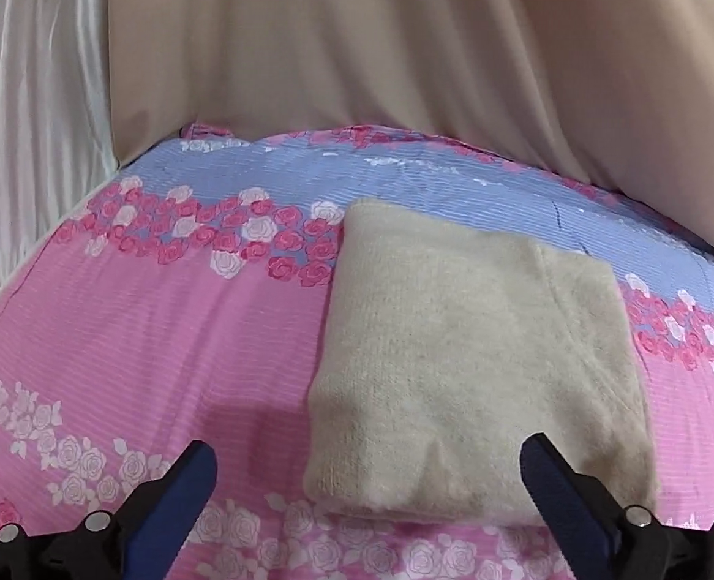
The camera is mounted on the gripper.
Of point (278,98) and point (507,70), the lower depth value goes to point (507,70).
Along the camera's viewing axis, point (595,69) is 0.35 m out.
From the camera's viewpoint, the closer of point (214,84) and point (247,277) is point (247,277).
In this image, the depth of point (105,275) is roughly 0.33 m.
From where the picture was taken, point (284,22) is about 0.41 m away.
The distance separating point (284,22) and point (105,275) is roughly 0.40 m.
